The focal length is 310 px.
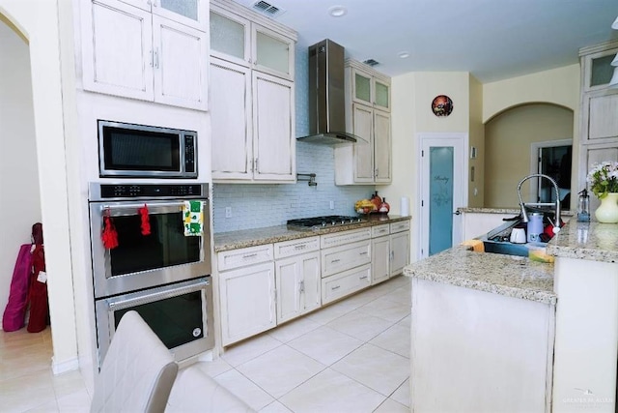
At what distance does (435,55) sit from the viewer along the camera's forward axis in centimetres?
398

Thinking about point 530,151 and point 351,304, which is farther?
point 530,151

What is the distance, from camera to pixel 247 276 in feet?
8.53

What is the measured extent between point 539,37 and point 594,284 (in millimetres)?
3657

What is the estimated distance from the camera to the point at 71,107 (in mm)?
1980

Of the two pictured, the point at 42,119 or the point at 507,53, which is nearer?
the point at 42,119

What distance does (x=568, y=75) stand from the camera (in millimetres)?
4434

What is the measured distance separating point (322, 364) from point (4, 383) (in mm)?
2191

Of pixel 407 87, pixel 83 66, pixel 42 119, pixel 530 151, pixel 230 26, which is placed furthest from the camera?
pixel 530 151

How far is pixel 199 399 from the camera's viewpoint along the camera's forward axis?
708 mm

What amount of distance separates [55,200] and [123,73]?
110cm

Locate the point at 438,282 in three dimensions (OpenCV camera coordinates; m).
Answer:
(0.63, 0.37, 1.50)

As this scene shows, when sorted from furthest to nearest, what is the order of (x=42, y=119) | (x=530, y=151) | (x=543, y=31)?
(x=530, y=151)
(x=543, y=31)
(x=42, y=119)

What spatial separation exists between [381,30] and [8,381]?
14.3 feet

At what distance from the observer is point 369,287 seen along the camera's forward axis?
401 cm

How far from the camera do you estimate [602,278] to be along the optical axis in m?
1.12

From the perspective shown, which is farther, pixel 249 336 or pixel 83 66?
pixel 249 336

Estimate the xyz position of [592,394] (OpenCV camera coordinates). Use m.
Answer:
(1.06, 0.70, 1.16)

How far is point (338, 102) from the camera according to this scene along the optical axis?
3.64 meters

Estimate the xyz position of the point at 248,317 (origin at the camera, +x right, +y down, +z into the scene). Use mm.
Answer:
(-509, 937, 2611)

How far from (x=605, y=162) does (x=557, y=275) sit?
1259 millimetres

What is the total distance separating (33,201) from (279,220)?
249cm

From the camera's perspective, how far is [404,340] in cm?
268
